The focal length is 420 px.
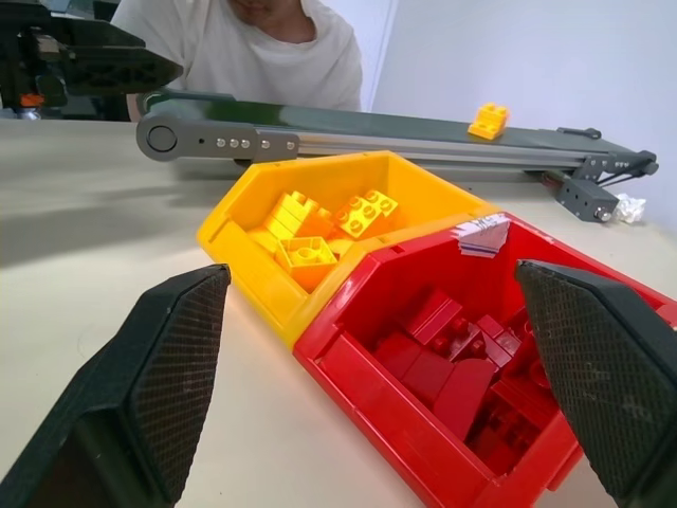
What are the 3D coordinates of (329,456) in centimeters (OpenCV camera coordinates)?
(-0.2, 9.3, 19.0)

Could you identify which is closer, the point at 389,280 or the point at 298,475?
the point at 298,475

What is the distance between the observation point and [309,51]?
2.539ft

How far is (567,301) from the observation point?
8.1 cm

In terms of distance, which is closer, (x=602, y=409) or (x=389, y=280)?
(x=602, y=409)

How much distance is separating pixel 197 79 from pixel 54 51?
533 millimetres

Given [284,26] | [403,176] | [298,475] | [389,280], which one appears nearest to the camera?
[298,475]

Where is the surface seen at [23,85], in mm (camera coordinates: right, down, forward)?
(-182, -99, 243)

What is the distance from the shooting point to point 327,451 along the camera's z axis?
19.2 centimetres

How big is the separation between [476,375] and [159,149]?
299mm

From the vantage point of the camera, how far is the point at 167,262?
11.52 inches

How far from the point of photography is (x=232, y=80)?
2.483 ft

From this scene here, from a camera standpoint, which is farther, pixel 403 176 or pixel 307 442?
pixel 403 176

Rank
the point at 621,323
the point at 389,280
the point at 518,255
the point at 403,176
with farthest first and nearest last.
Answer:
the point at 403,176
the point at 518,255
the point at 389,280
the point at 621,323

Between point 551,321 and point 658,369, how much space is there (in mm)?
27

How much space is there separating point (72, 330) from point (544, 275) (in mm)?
239

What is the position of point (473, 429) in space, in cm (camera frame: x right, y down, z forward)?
(7.0, 8.8, 20.7)

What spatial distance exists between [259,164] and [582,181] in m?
0.487

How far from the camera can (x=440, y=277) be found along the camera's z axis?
260 mm

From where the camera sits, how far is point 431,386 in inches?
8.23

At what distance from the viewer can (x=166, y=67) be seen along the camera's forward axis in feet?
0.933

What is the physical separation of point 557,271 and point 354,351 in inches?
4.98

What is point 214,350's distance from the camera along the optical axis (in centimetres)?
8.9
